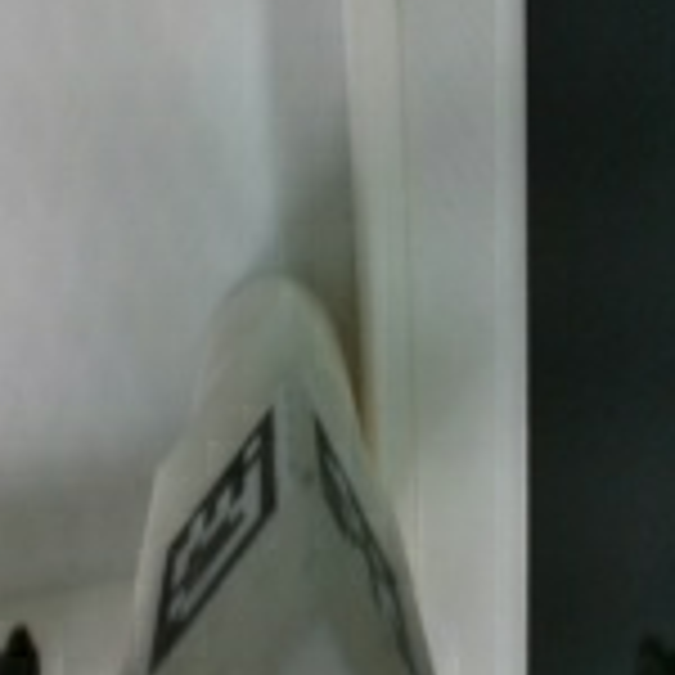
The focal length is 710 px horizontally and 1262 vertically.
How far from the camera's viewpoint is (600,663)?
0.175 metres

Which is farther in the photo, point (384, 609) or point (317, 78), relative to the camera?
point (317, 78)

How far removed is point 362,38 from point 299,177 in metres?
0.032

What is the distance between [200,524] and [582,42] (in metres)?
0.100

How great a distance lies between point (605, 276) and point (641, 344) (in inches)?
0.50

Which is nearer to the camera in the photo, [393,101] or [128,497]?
[393,101]

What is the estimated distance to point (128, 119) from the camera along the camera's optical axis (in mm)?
142

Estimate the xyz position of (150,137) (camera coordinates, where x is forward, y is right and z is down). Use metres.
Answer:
(0.143, -0.038, -0.023)

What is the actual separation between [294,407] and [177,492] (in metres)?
0.018

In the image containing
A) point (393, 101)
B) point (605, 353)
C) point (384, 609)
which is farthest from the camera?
point (605, 353)

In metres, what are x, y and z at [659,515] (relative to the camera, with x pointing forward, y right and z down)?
(0.170, 0.074, 0.023)

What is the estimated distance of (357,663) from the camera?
0.217ft

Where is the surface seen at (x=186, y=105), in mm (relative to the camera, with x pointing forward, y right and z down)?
(143, -31, -27)

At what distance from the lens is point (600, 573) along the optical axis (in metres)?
0.171

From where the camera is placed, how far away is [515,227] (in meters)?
0.127

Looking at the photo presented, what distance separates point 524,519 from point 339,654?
0.081 meters

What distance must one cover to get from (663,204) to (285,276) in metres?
0.081

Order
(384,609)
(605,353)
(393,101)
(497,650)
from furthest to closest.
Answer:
(605,353) → (497,650) → (393,101) → (384,609)

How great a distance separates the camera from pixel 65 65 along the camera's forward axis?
139mm

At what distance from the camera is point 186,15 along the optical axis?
140mm

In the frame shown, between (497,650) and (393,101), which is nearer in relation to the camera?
(393,101)

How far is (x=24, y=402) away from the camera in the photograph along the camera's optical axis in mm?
149

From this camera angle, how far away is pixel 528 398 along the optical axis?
162mm
